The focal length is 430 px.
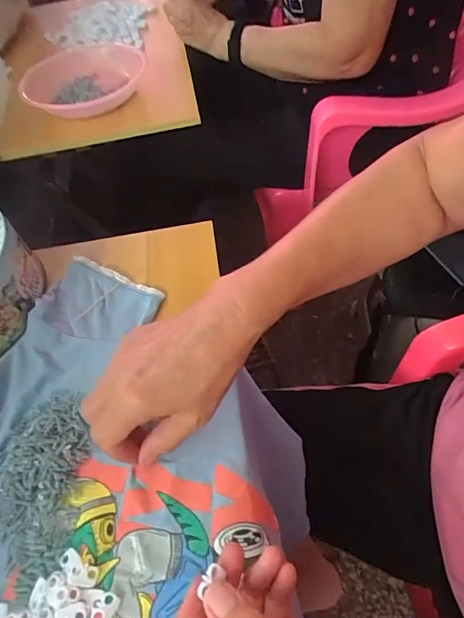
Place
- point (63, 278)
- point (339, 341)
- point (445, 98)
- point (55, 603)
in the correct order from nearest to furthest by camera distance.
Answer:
point (55, 603), point (63, 278), point (445, 98), point (339, 341)

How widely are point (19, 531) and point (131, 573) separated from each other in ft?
0.289

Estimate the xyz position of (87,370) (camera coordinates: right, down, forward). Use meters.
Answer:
(-0.128, 0.055, 0.381)

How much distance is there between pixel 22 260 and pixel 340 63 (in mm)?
501

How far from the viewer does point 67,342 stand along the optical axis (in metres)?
0.397

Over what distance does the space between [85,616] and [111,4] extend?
103.9cm

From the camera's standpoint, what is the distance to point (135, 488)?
12.31 inches

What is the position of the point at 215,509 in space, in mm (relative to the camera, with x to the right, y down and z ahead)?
(-12, 139, 300)

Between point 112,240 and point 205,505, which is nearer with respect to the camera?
point 205,505

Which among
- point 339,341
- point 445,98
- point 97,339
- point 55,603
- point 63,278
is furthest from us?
point 339,341

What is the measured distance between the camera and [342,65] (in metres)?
0.606

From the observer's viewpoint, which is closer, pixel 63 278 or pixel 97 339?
pixel 97 339

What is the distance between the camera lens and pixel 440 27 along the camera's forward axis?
0.639 m

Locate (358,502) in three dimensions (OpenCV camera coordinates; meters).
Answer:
(0.127, 0.194, 0.433)

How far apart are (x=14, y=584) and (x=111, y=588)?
0.066m

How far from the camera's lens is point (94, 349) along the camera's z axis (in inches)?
15.43

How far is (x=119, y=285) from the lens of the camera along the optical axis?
1.408 ft

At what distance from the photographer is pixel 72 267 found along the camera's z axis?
448 mm

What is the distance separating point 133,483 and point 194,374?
4.20 inches

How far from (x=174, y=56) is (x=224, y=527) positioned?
0.760 meters

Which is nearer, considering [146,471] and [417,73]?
[146,471]

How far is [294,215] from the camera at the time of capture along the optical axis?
847 mm

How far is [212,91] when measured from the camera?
762 millimetres
